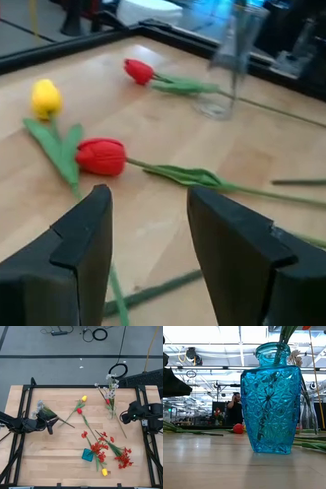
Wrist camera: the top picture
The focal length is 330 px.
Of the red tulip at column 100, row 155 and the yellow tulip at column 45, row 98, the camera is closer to the red tulip.
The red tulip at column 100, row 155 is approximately 4.4 centimeters in width.
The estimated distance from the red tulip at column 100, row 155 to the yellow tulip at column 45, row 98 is 10.9 centimeters.
